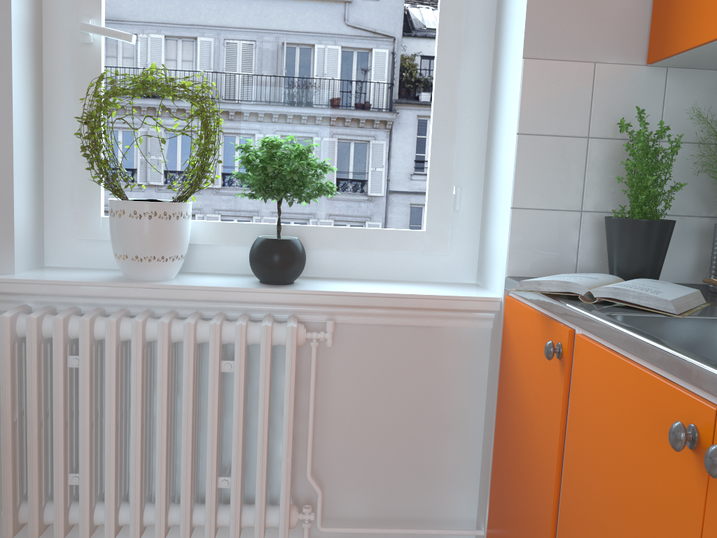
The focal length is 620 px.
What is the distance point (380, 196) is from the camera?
182cm

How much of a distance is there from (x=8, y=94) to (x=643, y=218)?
5.22 ft

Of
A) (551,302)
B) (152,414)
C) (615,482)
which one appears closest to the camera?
(615,482)

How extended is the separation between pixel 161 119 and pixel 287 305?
65 cm

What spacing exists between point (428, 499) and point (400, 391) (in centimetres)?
33

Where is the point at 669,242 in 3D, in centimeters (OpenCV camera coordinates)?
(75, -5, 141)

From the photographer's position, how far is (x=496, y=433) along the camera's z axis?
1.63 metres

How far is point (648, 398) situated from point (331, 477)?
103 centimetres

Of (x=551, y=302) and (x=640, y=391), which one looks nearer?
(x=640, y=391)

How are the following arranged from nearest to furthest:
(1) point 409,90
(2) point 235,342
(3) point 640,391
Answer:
1. (3) point 640,391
2. (2) point 235,342
3. (1) point 409,90

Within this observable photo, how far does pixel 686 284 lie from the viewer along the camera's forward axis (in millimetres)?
1606

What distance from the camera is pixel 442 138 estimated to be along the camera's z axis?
180 centimetres

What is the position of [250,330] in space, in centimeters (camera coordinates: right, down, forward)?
(-23, 17, 158)

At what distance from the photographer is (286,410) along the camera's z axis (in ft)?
5.16

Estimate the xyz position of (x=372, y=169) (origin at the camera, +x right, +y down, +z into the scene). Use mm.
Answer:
(94, -270, 1815)

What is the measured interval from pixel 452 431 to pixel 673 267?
0.73 m

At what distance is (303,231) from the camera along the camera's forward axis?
5.95ft

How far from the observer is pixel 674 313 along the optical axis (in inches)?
44.9

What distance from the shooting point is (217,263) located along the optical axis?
72.3 inches

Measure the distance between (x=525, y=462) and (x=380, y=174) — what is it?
34.4 inches

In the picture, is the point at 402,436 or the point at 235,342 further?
the point at 402,436

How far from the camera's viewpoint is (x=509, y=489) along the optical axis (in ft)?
4.97

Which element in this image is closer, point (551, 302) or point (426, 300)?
point (551, 302)
